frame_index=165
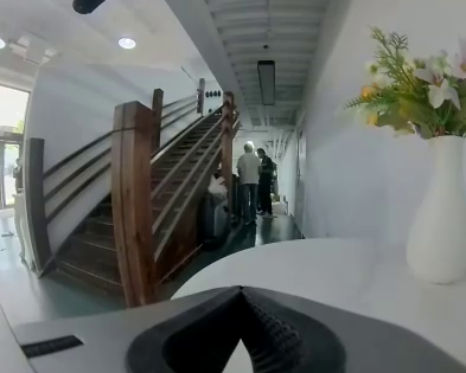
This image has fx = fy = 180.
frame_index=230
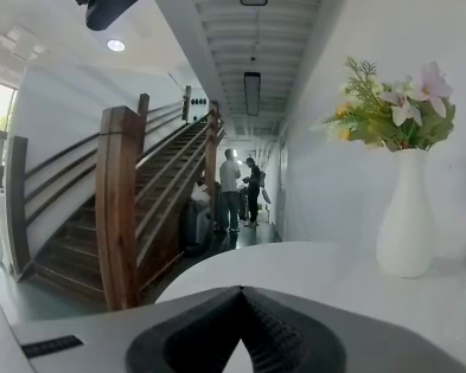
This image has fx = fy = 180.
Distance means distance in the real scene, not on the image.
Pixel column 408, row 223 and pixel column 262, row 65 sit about 2.62 metres from each other.
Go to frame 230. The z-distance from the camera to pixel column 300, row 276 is 0.25 metres.
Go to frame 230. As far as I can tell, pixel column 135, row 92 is 2.88 metres from the camera.
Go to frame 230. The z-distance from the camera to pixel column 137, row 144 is 0.95 metres.
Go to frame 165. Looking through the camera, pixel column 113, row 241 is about 1.52 metres away.
